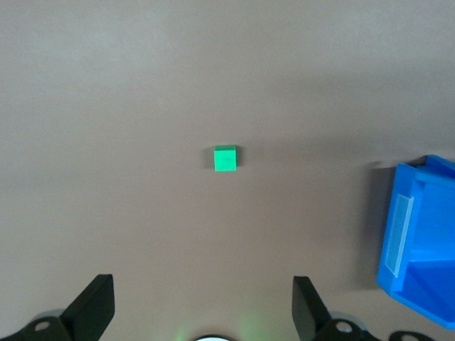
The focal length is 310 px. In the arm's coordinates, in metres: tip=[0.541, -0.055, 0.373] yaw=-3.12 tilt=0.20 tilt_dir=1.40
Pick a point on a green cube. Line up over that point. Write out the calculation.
Green cube: at (224, 154)
Going straight down, the gripper lands at: (224, 158)
Error right in the image ≈ 0.001 m
Error up in the image ≈ 0.007 m
Image right, in the arm's axes = (cos(yaw), sin(yaw)) = (cos(-3.12), sin(-3.12)) = (-1.000, -0.022)
Image up, in the arm's axes = (-sin(yaw), cos(yaw)) = (0.022, -1.000)
Move = error right · image right + error up · image up = 0.001 · (-1.000, -0.022) + 0.007 · (0.022, -1.000) = (-0.001, -0.007) m
Target = tip + move = (0.541, -0.055) + (-0.001, -0.007) = (0.540, -0.062) m
Length of the move = √((-0.001)² + (-0.007)²) = 0.007 m
Lined up before moving (within 0.02 m)? 0.007 < 0.02, so yes
